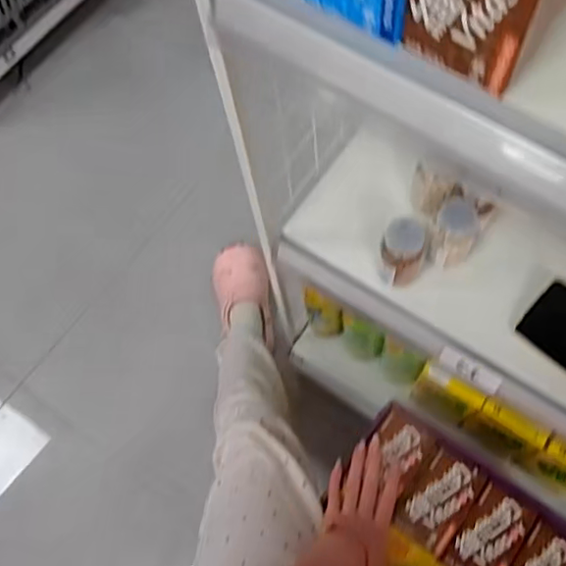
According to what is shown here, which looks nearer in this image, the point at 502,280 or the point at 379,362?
the point at 502,280

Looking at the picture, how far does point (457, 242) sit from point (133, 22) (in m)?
1.254

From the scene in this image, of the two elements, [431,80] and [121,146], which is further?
[121,146]

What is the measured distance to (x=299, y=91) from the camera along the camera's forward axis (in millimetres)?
573

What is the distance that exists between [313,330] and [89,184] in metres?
0.944

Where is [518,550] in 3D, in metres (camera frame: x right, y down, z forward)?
(0.267, 0.304, 0.622)

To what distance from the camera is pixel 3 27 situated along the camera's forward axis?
1341 millimetres

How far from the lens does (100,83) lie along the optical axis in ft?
5.239

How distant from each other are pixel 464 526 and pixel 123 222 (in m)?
1.381

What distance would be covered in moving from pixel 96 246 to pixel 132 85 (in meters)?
0.459

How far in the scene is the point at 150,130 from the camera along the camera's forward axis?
1.697 metres

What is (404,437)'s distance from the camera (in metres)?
0.677

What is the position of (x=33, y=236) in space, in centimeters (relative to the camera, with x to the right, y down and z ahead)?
(-66.6, -11.9, 165.6)

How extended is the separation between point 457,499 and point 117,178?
4.498ft

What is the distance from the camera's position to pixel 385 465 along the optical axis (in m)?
0.666

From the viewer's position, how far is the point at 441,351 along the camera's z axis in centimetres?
63.1

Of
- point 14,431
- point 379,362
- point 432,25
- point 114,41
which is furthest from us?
point 114,41

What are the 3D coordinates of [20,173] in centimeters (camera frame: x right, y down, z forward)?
(-65.9, -27.3, 156.8)

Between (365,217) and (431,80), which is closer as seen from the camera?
(431,80)

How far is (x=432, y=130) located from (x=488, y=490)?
1.584 feet

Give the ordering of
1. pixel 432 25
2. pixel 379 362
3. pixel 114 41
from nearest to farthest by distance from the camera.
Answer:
pixel 432 25 < pixel 379 362 < pixel 114 41

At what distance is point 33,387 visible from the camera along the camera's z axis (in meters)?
1.266

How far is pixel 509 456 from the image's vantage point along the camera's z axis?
92.7 centimetres
